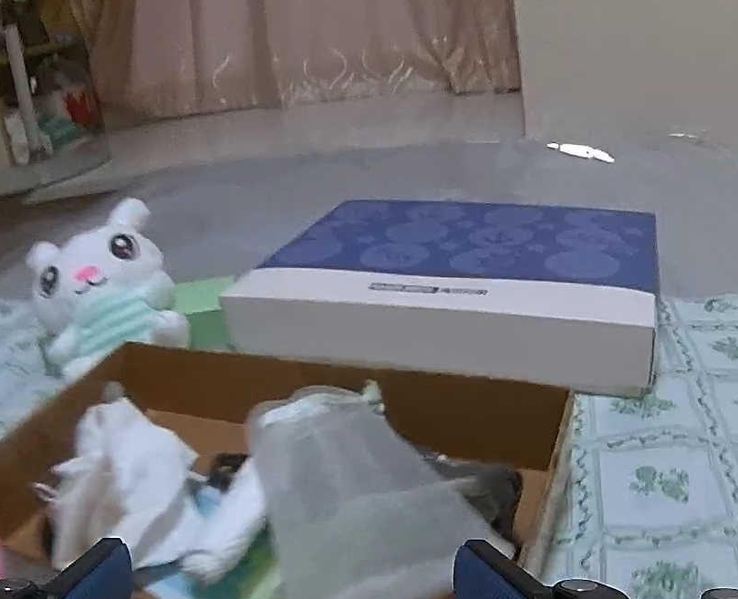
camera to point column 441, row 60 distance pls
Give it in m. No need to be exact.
1.96 m
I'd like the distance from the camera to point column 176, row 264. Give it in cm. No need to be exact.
83 cm
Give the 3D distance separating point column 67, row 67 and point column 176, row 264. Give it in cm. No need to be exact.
163 cm
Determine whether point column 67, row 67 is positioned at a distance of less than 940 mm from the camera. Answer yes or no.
no
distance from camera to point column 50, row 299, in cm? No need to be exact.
55 cm
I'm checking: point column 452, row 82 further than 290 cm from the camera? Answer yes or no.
no
